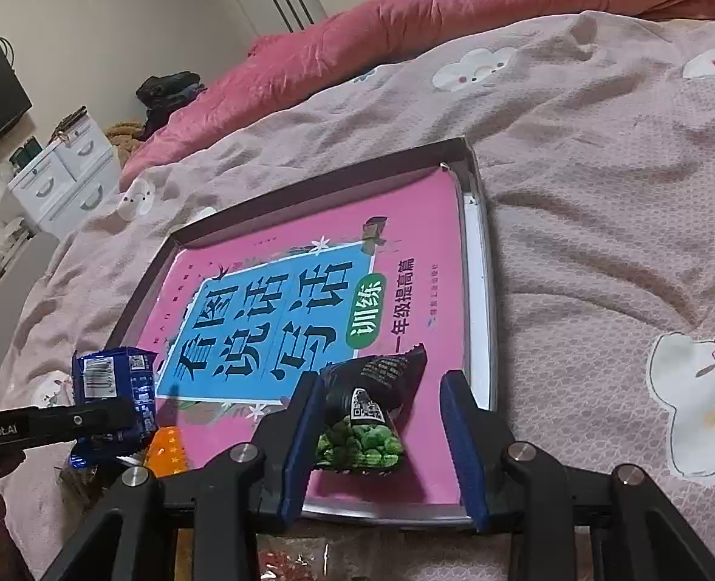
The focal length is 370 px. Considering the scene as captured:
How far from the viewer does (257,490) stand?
0.07 meters

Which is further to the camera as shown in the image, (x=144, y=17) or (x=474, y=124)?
(x=144, y=17)

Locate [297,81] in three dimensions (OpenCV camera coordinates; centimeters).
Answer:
(-11.4, -37.5, 59.2)

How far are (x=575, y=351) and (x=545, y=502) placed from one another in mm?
98

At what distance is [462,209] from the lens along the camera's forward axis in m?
0.22

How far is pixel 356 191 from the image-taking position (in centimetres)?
27.8

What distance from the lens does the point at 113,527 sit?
53 mm

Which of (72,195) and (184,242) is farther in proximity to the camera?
(72,195)

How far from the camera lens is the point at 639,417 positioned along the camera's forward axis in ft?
0.34

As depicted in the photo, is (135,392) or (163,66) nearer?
(135,392)

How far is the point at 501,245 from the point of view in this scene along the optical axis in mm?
191

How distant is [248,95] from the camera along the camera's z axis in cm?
62.0

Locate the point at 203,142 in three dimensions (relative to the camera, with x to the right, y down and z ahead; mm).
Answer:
(-304, -283, 640)

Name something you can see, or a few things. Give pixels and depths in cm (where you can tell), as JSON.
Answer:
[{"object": "pink book", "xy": [279, 298], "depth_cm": 24.7}, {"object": "shallow tray", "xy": [480, 249]}]

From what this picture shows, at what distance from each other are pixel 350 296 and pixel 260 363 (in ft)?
0.22

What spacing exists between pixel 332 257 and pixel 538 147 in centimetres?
16.1

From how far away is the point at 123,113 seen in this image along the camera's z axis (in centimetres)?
173.4

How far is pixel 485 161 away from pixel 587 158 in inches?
3.25
